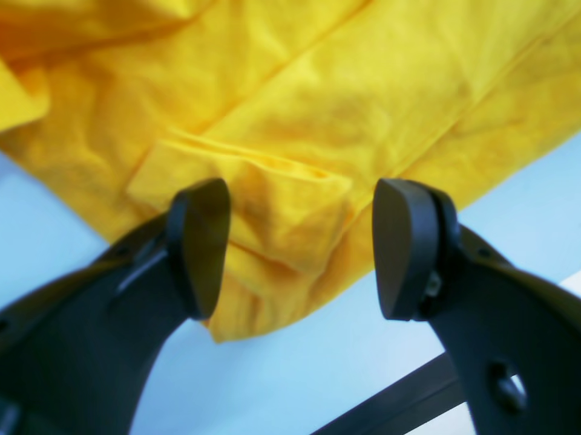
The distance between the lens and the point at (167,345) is 6.6 inches.
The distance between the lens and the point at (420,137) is 4.8 inches.
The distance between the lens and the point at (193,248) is 3.5 inches.
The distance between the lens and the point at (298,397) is 7.2 inches.
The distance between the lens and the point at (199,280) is 3.6 inches.
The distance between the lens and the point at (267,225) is 4.6 inches.
